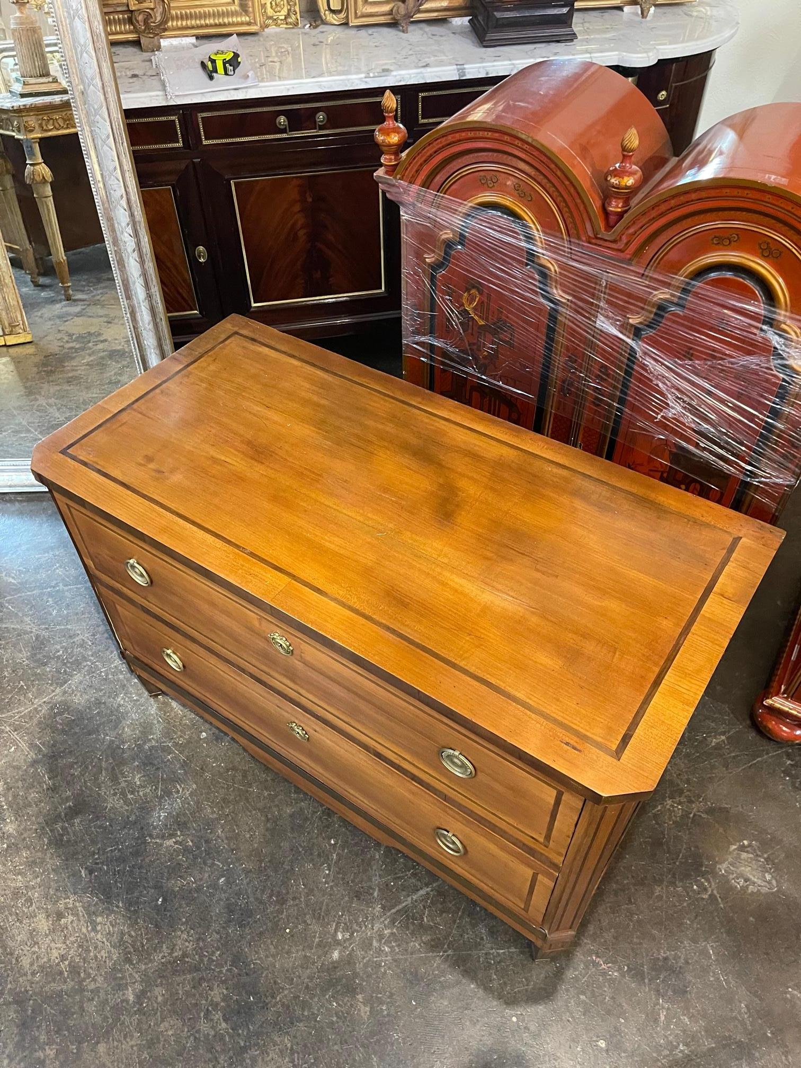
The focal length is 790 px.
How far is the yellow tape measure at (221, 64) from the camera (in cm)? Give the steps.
Opposite edges: (200, 63), (240, 63)
Actual size ~ 10.4 cm
Size in the image = 240 - 200 = 40 px
Distance from the camera = focal length * actual size / size in the image = 790 * 10.4 / 40 = 205.4 cm
